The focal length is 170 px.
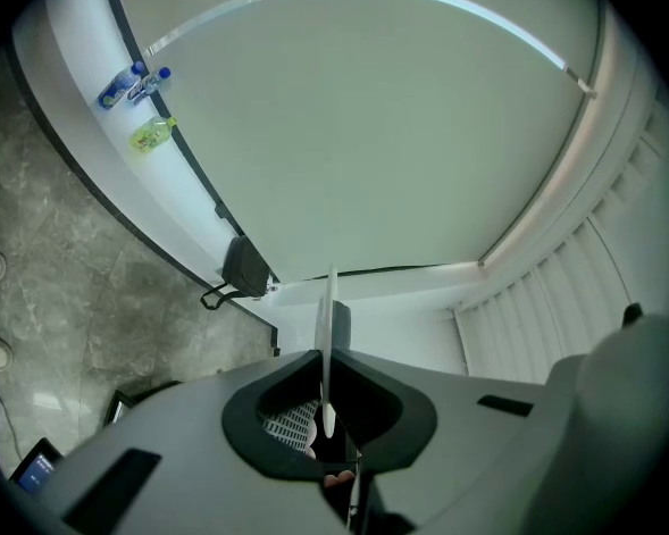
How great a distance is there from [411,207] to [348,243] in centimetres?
45.3

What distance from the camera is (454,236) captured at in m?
1.164

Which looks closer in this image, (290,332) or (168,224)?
(168,224)

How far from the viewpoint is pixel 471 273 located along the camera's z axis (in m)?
1.484

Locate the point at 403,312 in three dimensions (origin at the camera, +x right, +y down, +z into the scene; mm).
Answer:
(902, 588, 2131)

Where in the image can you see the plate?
[328, 322]

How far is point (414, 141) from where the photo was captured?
584mm

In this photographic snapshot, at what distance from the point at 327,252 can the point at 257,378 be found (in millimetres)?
1149

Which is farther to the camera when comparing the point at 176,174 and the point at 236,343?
the point at 236,343

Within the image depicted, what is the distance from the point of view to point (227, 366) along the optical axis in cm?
121.2

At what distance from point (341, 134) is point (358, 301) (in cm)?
125.2

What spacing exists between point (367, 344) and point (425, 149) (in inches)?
86.84

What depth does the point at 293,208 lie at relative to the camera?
83.6 cm

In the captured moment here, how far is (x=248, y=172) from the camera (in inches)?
24.57

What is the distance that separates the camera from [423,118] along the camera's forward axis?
0.499m

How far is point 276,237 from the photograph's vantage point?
1012 millimetres

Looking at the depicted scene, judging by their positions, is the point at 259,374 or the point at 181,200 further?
the point at 181,200

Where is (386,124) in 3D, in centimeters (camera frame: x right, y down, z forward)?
(20.4, -53.5, 52.5)
